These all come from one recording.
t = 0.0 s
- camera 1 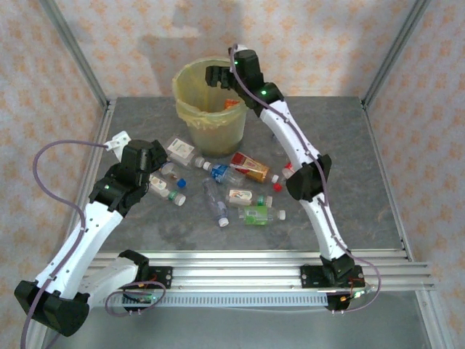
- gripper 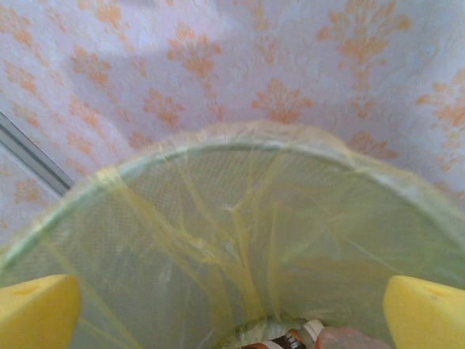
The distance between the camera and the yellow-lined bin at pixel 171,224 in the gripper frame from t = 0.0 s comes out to twenty-three centimetres.
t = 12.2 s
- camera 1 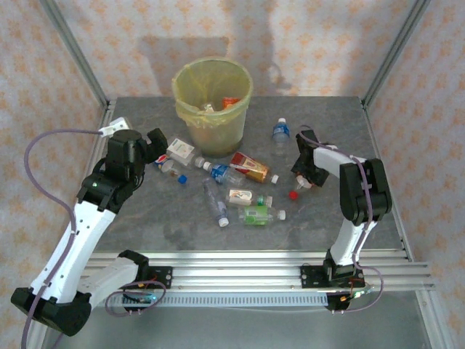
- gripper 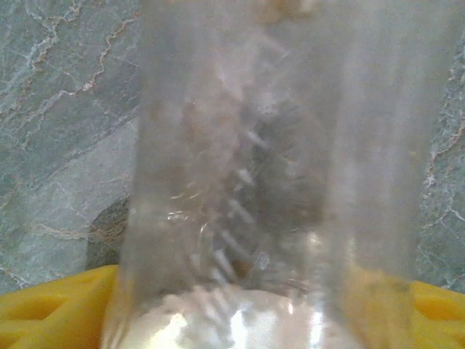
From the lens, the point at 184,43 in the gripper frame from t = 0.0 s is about twenty-eight centimetres away.
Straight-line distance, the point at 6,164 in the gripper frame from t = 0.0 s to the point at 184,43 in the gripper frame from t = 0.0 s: forty-seven centimetres.
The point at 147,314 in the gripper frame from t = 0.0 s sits twenty-six centimetres from the camera.
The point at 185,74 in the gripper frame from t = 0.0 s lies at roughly thirty-one centimetres from the camera.
